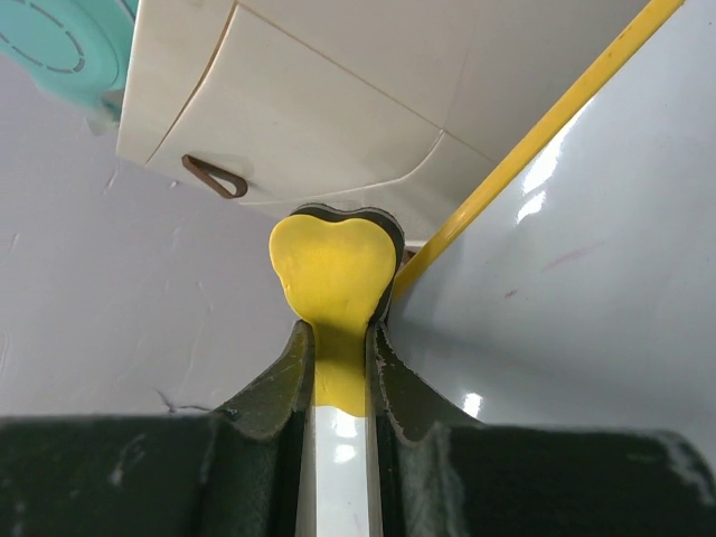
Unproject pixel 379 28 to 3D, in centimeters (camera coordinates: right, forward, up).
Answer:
(0.7, 13.7, 7.7)

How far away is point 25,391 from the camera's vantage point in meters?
0.444

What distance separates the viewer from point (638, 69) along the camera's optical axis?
100mm

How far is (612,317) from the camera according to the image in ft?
0.371

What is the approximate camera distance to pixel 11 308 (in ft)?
1.384

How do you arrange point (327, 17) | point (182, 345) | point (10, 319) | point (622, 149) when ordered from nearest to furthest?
point (622, 149) < point (327, 17) < point (10, 319) < point (182, 345)

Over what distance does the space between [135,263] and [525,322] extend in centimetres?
44.2

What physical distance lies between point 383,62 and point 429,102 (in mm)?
22

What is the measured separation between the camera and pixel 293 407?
0.257 feet

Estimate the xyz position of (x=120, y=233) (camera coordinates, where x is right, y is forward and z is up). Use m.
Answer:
(-0.245, 0.449, 0.040)

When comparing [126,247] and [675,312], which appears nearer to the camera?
[675,312]

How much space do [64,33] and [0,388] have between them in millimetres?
418

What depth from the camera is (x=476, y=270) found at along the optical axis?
0.430ft

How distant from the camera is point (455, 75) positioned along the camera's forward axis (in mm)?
154

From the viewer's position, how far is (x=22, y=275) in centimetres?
42.0

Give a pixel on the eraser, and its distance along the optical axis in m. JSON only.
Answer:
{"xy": [333, 269], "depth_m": 0.125}

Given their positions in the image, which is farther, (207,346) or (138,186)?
(207,346)

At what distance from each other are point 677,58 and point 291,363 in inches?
4.36
